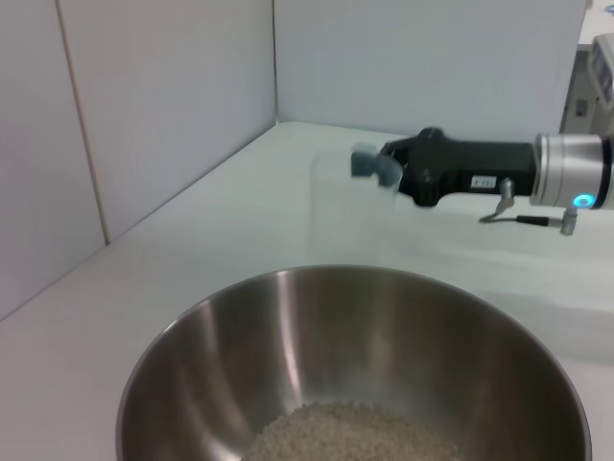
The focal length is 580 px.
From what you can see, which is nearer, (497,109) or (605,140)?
(605,140)

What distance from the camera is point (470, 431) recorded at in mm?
353

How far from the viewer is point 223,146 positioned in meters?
0.751

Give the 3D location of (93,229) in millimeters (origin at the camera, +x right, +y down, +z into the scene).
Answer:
(-197, -4, 560)

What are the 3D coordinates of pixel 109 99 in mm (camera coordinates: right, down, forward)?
(-176, -123, 542)

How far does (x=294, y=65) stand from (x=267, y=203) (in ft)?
0.905

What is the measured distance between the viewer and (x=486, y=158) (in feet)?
1.451

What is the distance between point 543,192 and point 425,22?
389mm

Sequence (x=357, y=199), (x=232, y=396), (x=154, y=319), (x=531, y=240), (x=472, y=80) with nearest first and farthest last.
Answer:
(x=232, y=396), (x=154, y=319), (x=531, y=240), (x=357, y=199), (x=472, y=80)

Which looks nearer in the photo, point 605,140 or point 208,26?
point 605,140

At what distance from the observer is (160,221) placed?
62.4cm

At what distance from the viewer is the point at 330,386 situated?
397 mm

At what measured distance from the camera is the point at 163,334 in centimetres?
32.7

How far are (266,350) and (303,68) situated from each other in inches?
21.60

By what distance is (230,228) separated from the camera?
610mm

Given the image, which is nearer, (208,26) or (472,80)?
(208,26)

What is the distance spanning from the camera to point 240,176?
71.9 centimetres

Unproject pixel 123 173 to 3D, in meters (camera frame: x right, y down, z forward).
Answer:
(-0.176, -0.059, 0.582)

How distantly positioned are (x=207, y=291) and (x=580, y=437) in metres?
0.326

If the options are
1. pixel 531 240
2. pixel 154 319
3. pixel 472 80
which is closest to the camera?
pixel 154 319

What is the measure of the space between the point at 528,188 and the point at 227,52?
0.424 metres

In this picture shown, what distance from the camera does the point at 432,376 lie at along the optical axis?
0.376 meters

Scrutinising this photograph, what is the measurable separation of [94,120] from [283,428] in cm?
32.6
